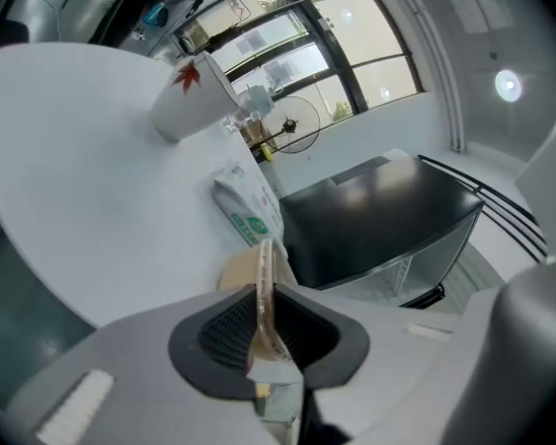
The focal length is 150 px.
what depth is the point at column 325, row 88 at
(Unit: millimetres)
About 2225 millimetres from the camera.
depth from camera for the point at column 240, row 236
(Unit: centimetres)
Close to 24.3 centimetres.
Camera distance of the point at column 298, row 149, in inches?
Somewhere near 103.2 inches.
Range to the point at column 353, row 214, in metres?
Around 0.352 metres.
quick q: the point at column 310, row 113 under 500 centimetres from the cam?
yes
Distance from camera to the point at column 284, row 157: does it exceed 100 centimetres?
yes
